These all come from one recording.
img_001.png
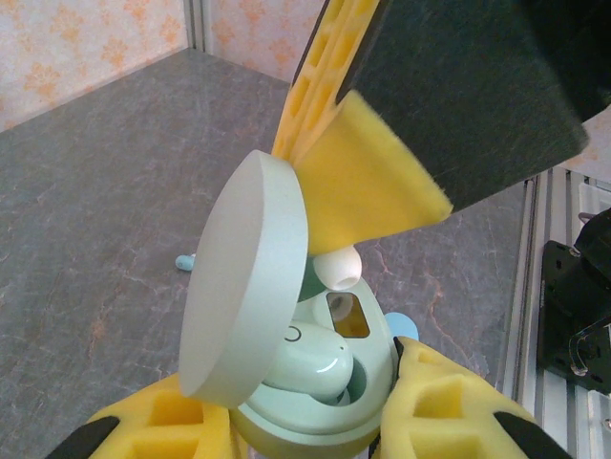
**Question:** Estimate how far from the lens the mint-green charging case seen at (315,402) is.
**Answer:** about 2.7 inches

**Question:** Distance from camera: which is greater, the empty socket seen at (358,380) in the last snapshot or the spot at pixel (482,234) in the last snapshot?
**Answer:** the spot at pixel (482,234) in the last snapshot

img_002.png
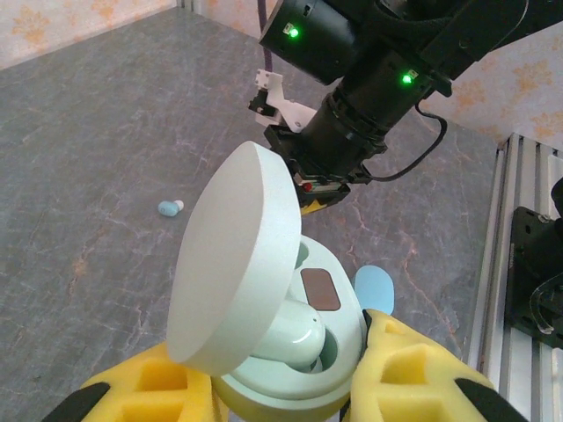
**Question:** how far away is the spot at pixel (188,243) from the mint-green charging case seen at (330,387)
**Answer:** about 1.9 inches

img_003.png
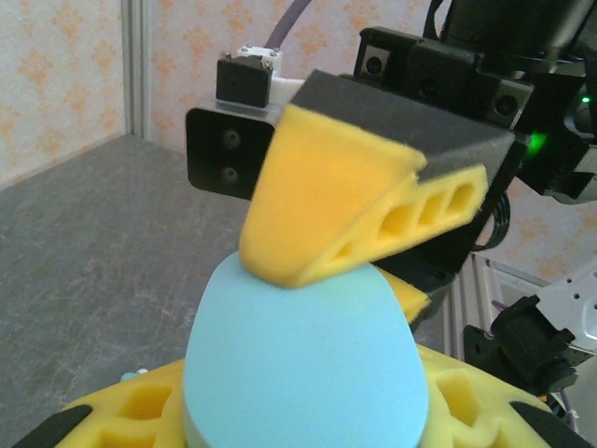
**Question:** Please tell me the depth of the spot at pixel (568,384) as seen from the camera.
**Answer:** about 15.6 inches

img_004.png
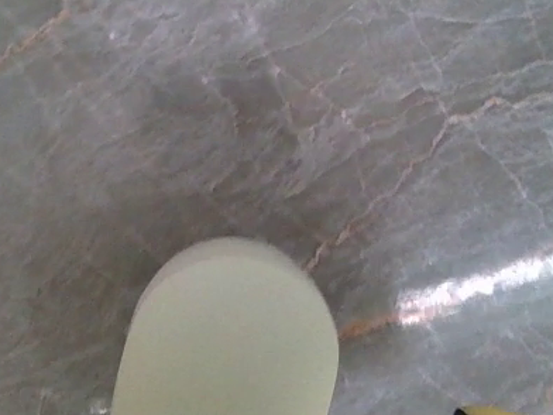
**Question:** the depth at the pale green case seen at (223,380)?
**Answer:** about 3.9 inches

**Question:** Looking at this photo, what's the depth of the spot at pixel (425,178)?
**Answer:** about 4.9 inches

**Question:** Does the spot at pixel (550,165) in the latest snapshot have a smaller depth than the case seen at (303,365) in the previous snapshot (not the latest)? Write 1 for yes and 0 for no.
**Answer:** 0

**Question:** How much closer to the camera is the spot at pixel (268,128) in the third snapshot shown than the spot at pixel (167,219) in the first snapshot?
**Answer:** 12.3 inches

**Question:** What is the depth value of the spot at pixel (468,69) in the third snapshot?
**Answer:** about 4.5 inches

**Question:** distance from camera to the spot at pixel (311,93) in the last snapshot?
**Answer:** about 4.6 inches

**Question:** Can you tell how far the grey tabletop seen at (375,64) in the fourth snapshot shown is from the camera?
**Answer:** about 4.7 inches

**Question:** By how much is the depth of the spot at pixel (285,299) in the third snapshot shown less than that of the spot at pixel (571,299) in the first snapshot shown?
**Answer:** 13.4 inches

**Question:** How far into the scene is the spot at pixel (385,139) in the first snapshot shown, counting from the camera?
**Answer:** about 2.7 inches

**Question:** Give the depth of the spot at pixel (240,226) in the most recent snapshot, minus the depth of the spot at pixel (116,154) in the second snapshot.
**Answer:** -12.2 inches

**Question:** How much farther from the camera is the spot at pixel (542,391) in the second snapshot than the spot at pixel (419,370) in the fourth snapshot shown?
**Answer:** 7.7 inches

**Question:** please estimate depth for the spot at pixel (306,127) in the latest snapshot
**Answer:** about 4.7 inches

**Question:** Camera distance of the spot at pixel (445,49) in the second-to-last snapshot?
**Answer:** about 4.7 inches

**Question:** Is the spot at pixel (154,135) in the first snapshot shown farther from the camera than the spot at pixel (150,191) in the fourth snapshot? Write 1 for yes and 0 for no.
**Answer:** 1

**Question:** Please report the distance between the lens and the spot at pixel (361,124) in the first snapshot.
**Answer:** about 2.6 inches

